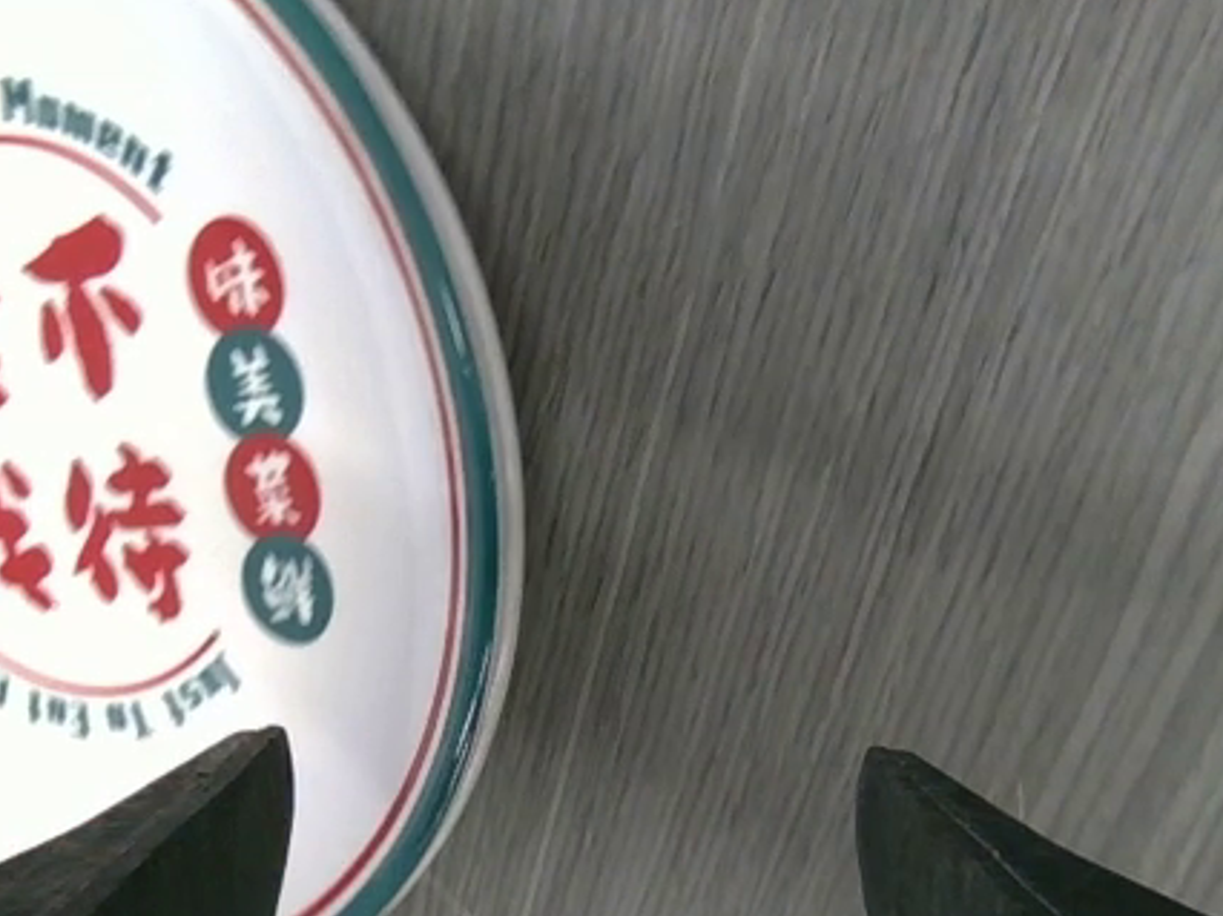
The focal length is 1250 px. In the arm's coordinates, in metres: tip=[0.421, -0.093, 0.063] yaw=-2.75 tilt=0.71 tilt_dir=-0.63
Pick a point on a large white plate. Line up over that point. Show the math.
Large white plate: at (30, 374)
Going straight down, the gripper lands at: (704, 662)
Gap right in the picture ~ -0.117 m
Gap up in the picture ~ 0.042 m
Picture right, in the arm's axes = (cos(yaw), sin(yaw)) = (cos(-2.75), sin(-2.75)) = (-0.924, -0.382)
Picture up, in the arm's axes = (-sin(yaw), cos(yaw)) = (0.382, -0.924)
Move = gap right * picture right + gap up * picture up = -0.117 * (-0.924, -0.382) + 0.042 * (0.382, -0.924) = (0.124, 0.006) m
Target = tip + move = (0.421, -0.093) + (0.124, 0.006) = (0.545, -0.087) m
Distance to move = sqrt(0.124**2 + 0.006**2) = 0.124 m
Lined up already (within 0.02 m)? 0.124 >= 0.02, so no
